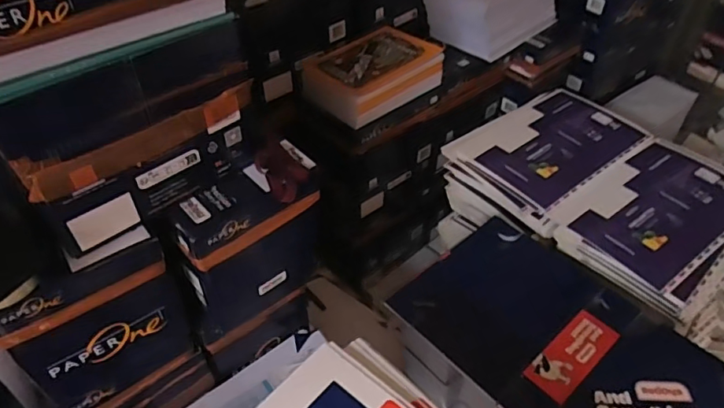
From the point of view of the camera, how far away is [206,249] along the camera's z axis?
751 mm

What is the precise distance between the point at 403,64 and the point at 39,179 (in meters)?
0.911

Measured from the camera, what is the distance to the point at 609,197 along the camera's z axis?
3.922 feet

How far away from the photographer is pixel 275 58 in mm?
1244

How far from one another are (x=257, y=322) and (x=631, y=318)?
73.0 centimetres

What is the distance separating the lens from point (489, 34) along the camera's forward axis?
1.427 metres

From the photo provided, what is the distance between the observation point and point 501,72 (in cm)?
158.1

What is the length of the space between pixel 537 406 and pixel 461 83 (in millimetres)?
861

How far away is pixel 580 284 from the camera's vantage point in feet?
3.607

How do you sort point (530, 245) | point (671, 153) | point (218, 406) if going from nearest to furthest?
point (218, 406) → point (530, 245) → point (671, 153)

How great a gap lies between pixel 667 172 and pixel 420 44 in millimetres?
696

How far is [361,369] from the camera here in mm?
708

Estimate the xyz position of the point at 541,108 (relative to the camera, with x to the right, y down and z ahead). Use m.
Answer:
(0.513, -0.274, 1.485)

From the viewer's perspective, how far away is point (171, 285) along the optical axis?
2.803ft

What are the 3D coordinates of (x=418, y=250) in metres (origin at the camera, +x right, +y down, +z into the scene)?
(0.192, 0.160, 1.771)

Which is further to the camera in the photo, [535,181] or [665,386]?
[535,181]

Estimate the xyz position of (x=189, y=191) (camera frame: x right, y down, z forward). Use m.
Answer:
(-0.259, -0.019, 0.777)

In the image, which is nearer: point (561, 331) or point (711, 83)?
point (561, 331)

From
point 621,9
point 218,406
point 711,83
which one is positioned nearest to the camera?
point 218,406

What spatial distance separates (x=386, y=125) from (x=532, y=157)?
379 millimetres

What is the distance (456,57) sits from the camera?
55.37 inches

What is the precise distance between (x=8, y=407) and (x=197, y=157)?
56.4cm

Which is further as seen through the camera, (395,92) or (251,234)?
(395,92)
